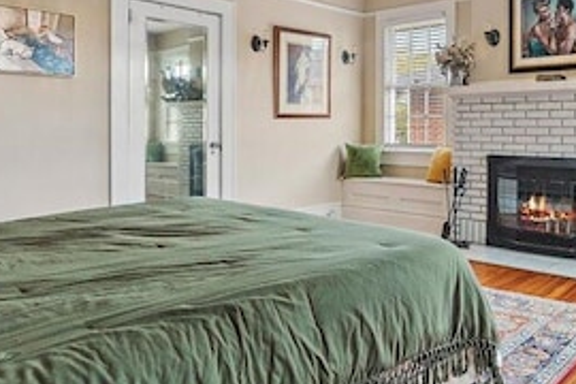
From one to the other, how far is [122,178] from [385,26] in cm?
312

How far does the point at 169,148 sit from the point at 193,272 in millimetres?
3208

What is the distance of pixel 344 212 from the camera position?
20.1ft

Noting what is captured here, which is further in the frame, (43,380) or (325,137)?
(325,137)

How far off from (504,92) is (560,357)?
2.62 meters

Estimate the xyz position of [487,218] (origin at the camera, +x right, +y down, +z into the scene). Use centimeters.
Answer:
(178, 24, 477)

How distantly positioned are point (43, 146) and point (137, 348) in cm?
326

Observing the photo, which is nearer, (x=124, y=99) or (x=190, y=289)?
(x=190, y=289)

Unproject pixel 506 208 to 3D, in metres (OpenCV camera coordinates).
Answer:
(1.91, 0.14, 4.64)

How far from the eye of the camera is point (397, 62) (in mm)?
5938

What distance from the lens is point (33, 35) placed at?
4.12 meters

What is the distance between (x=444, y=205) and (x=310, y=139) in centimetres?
153

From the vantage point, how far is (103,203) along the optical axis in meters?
4.50

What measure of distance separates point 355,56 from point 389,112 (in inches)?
28.4

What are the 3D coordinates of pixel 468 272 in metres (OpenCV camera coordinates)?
(0.69, 0.30, 2.08)

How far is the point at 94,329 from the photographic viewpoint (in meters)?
1.38

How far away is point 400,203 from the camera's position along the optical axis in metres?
5.57

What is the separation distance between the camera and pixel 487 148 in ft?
15.6

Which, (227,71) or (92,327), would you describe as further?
(227,71)

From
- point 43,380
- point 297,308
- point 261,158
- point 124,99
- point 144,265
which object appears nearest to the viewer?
point 43,380

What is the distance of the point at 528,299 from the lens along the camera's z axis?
334 centimetres

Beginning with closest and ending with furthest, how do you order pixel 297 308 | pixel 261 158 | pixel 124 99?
pixel 297 308
pixel 124 99
pixel 261 158

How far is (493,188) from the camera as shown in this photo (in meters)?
4.71
